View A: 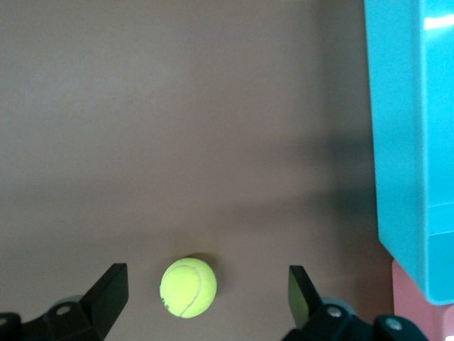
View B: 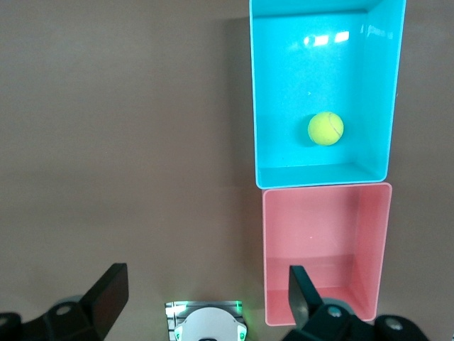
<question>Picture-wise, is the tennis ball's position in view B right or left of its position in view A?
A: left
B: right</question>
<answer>B</answer>
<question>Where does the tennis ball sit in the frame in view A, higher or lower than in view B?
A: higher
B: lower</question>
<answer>B</answer>
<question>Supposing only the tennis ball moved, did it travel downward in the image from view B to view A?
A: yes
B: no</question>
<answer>A</answer>
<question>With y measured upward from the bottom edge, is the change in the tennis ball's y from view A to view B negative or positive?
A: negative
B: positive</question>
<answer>B</answer>
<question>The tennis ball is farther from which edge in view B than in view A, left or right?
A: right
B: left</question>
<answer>B</answer>
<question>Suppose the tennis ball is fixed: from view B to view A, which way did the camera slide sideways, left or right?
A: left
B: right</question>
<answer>B</answer>
